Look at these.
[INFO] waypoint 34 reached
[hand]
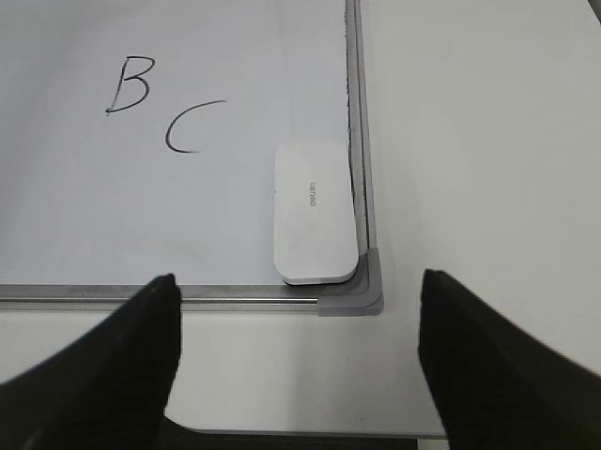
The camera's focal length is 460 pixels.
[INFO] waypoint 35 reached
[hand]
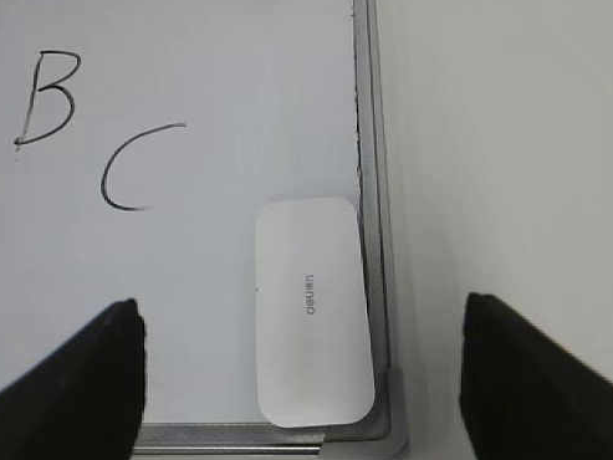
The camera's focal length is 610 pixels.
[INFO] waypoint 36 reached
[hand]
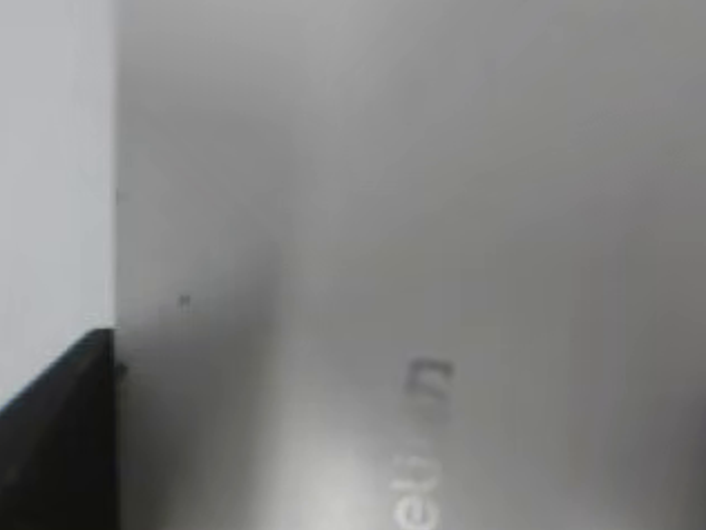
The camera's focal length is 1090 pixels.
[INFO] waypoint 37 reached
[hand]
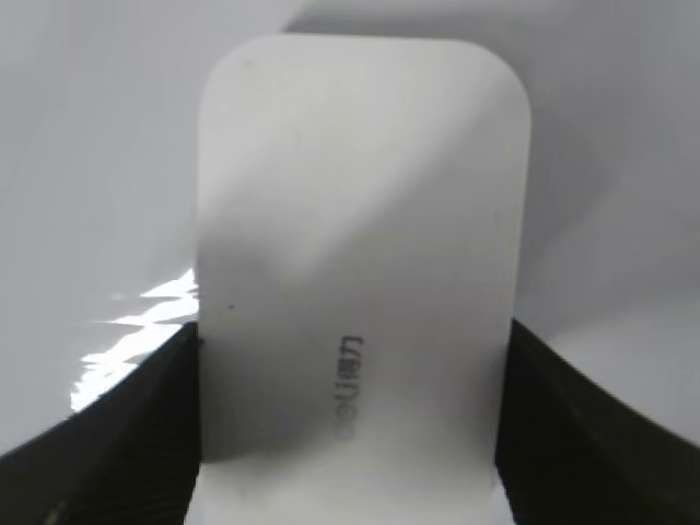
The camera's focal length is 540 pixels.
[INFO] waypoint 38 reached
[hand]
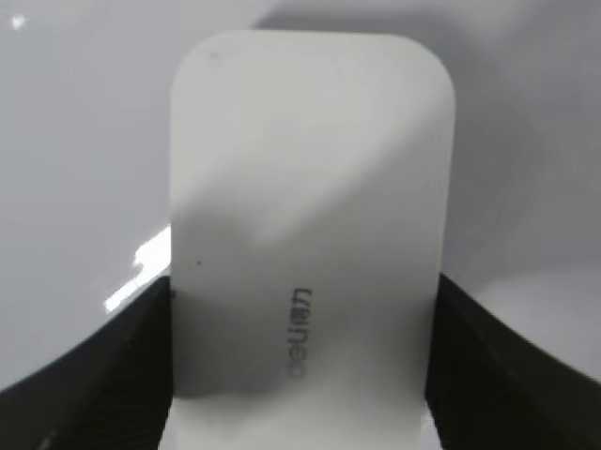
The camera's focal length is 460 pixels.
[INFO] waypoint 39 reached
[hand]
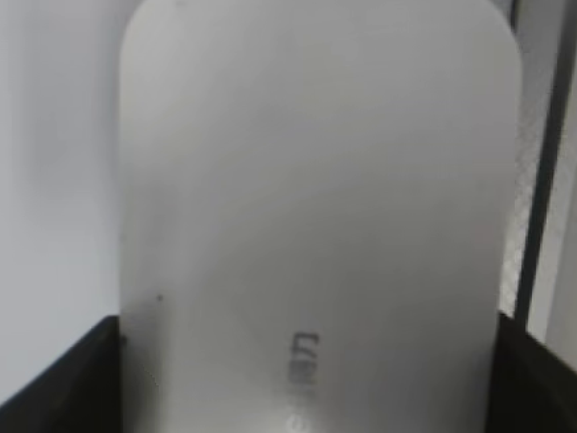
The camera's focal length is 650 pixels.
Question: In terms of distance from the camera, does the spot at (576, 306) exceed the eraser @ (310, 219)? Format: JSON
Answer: {"estimate": true}

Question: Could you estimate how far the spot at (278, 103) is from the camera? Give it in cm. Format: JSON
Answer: {"estimate_cm": 9.6}

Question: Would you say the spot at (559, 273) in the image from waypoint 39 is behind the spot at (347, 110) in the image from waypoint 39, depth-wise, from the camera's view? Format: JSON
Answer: {"estimate": true}

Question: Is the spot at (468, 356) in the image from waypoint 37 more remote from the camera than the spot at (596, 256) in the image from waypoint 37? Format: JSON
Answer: {"estimate": false}

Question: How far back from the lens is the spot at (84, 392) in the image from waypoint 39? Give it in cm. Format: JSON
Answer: {"estimate_cm": 9.1}

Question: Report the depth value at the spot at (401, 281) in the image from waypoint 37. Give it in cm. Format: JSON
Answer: {"estimate_cm": 9.9}

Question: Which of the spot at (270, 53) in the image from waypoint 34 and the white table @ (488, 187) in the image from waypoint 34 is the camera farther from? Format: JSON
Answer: {"estimate": "spot at (270, 53) in the image from waypoint 34"}

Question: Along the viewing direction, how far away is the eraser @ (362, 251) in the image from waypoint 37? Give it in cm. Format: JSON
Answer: {"estimate_cm": 9.9}

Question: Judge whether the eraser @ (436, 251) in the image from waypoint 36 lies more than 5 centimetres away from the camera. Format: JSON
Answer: {"estimate": true}

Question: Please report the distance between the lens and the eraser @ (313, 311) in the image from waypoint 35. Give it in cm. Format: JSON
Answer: {"estimate_cm": 34.7}

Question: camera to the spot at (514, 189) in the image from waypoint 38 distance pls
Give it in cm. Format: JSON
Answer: {"estimate_cm": 14.3}

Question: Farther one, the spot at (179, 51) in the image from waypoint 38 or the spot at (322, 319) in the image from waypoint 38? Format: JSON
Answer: {"estimate": "spot at (179, 51) in the image from waypoint 38"}

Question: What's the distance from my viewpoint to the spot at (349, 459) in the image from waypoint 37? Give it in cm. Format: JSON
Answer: {"estimate_cm": 10.6}

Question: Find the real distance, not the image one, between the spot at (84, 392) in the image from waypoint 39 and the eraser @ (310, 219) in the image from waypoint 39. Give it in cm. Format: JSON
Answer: {"estimate_cm": 4.0}

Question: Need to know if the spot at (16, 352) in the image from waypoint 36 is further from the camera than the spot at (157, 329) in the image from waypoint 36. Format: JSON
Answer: {"estimate": true}

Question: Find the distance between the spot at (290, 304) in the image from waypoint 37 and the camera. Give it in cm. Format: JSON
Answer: {"estimate_cm": 10.0}

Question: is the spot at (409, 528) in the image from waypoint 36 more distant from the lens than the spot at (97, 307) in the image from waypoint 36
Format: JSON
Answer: {"estimate": false}

